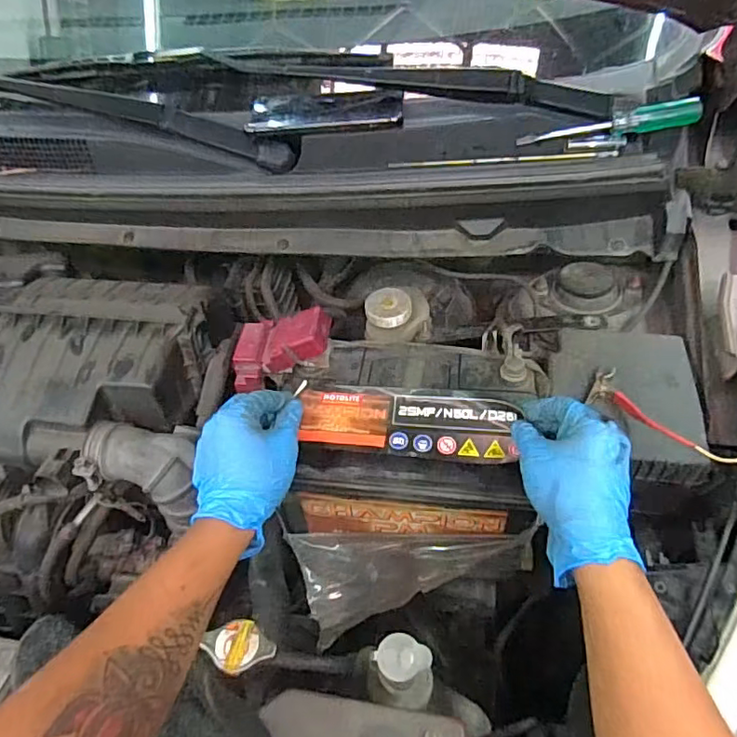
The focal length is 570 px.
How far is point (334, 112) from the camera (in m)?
0.63
